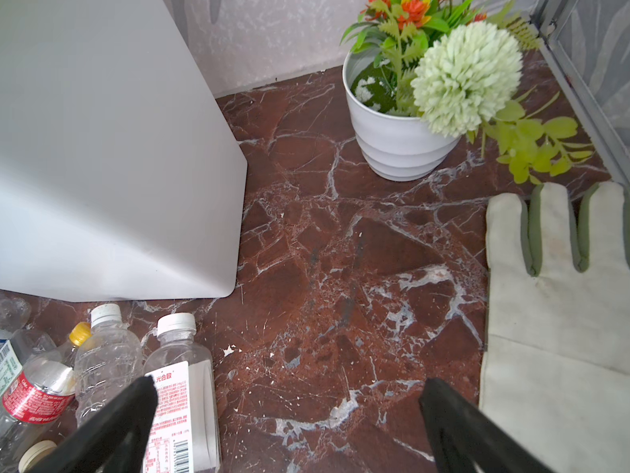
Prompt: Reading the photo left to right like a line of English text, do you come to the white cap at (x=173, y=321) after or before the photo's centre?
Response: before

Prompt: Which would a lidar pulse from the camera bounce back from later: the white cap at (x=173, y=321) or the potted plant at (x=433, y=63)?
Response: the white cap

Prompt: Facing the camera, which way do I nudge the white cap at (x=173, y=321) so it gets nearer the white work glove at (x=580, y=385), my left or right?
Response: left

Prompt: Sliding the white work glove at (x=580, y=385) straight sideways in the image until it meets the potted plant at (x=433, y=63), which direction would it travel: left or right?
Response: left

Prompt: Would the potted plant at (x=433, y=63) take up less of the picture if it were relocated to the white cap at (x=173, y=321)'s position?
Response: yes

